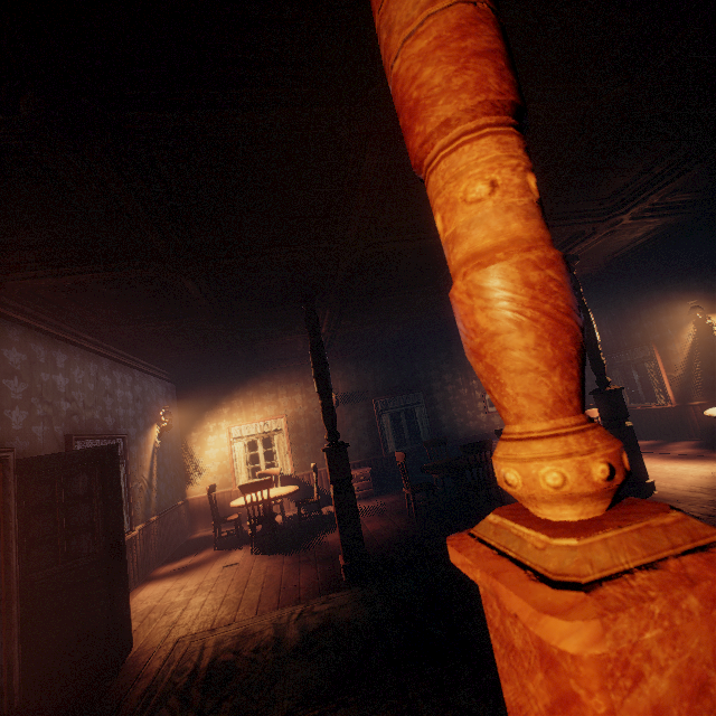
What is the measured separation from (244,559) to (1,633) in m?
3.22

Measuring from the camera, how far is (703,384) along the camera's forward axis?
7957 mm

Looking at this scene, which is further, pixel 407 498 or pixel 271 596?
pixel 407 498

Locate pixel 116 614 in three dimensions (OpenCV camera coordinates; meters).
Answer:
(-2.61, 2.78, 3.88)

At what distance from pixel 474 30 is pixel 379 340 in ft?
30.4

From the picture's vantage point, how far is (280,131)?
2473mm

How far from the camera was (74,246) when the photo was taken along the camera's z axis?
3.28 metres

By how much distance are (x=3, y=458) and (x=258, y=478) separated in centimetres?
537

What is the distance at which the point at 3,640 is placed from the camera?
3.27 metres

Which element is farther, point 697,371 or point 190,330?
point 697,371

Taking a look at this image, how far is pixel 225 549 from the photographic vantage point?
6891 millimetres

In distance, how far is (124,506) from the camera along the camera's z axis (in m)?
5.78

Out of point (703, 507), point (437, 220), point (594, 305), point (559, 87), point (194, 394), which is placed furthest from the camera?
point (594, 305)

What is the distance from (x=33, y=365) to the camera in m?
4.30

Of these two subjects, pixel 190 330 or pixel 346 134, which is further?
pixel 190 330

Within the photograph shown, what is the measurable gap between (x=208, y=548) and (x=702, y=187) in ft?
32.4

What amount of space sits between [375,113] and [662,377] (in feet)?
32.2

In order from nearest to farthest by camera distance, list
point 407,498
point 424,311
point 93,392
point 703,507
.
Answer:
point 703,507
point 93,392
point 407,498
point 424,311

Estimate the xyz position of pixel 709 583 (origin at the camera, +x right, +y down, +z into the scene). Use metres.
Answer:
(0.44, 0.28, 0.44)

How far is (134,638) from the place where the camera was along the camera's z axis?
4.09 metres

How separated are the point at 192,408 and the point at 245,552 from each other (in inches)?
168

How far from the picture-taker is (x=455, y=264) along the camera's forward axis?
0.70 meters

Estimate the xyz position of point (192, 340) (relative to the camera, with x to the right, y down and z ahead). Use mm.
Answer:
(-3084, -324, 6691)
